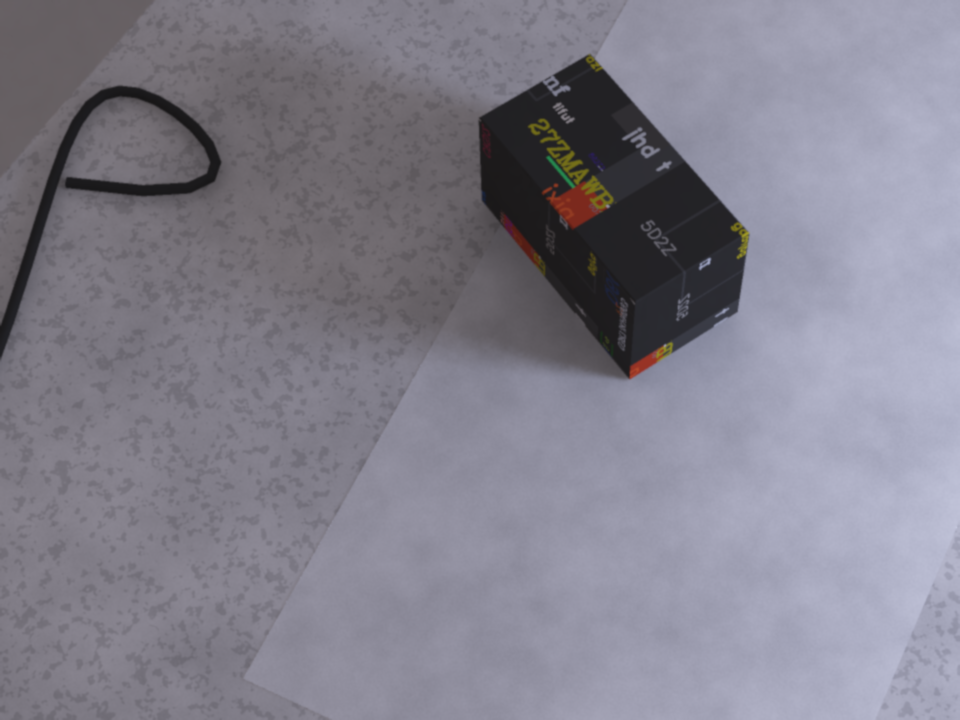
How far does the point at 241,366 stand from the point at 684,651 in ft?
0.848

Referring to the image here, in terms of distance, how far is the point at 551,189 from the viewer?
107.6cm

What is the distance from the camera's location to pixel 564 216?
42.06 inches

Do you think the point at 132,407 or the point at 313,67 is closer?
the point at 132,407

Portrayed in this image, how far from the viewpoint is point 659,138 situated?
42.85 inches

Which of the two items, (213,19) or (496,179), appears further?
(213,19)

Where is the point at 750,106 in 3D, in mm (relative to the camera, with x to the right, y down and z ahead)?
(140, -132, 1187)

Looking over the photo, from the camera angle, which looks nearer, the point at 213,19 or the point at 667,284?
the point at 667,284

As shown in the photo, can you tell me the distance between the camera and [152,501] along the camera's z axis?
1.084 metres

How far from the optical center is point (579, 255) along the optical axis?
1.076 m

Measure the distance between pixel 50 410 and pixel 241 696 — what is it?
0.178 metres

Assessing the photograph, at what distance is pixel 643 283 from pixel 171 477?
9.59 inches

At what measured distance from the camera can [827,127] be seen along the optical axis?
1.179m

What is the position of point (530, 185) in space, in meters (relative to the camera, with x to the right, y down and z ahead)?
(0.024, -0.083, 1.084)

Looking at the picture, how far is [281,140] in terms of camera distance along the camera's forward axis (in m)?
1.183

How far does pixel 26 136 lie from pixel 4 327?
1234 millimetres

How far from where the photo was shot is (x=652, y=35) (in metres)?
1.210
